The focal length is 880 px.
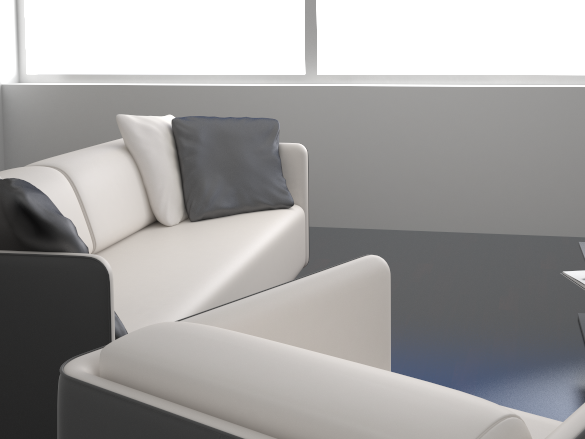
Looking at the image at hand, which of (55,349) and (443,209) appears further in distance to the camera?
(443,209)

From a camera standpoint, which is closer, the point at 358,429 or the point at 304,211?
the point at 358,429

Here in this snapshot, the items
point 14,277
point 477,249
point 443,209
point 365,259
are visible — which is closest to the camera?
point 365,259

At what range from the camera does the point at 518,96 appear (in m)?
5.00

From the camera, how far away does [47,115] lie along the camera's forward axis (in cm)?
582

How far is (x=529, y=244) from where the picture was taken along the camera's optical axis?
16.1 feet

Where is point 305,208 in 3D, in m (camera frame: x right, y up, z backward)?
(0.06, 0.05, -4.23)

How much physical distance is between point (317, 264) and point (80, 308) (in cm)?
256

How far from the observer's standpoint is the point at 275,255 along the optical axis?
3634 mm

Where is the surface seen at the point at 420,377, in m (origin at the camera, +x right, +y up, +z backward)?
(0.44, -0.53, -3.09)

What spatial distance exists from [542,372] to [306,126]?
2.64 meters

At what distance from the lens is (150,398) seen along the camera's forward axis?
4.19ft

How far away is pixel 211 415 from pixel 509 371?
81.4 inches

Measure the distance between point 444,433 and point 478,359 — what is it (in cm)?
225

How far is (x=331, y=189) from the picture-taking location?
5.41m

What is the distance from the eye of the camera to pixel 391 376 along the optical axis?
121 cm

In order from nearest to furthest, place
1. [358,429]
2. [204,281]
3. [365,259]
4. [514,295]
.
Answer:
[358,429] → [365,259] → [204,281] → [514,295]

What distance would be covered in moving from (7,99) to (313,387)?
5.16m

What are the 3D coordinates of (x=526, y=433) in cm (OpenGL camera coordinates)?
(30, -27, -114)

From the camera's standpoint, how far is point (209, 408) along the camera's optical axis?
4.12 feet

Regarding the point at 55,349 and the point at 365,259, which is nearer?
the point at 365,259

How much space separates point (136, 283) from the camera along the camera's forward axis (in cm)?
290

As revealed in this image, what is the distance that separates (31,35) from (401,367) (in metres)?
4.01
